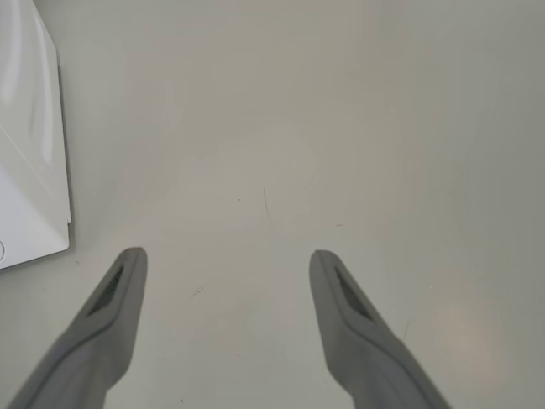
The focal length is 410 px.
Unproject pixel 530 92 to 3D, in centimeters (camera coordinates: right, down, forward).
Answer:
(29.6, -13.0, 51.4)

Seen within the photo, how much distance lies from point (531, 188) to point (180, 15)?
530 mm

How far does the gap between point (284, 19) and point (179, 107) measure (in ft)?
0.718

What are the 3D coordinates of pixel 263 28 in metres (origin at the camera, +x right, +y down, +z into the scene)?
(-0.014, -0.260, 0.607)

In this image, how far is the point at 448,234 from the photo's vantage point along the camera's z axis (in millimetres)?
422

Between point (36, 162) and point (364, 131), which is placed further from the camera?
point (364, 131)

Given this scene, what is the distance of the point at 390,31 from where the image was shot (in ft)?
1.922

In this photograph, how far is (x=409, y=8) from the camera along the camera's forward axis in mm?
610

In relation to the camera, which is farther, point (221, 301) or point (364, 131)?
point (364, 131)

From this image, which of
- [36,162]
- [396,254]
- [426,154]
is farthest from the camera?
[426,154]

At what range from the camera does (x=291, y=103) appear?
52.5 centimetres

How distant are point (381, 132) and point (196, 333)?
0.986ft

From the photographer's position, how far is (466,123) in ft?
1.621

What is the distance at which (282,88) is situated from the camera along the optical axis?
53.9 centimetres

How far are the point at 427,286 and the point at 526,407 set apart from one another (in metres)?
0.112

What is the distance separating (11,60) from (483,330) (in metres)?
0.497

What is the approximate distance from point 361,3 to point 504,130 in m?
0.283

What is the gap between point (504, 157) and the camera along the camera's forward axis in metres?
0.466

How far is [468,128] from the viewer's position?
49.0 centimetres

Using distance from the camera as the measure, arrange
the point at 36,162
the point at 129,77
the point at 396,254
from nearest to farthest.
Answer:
the point at 36,162 → the point at 396,254 → the point at 129,77

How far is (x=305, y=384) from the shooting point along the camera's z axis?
1.165 ft

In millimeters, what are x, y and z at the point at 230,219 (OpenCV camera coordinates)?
(-45, 16, 441)
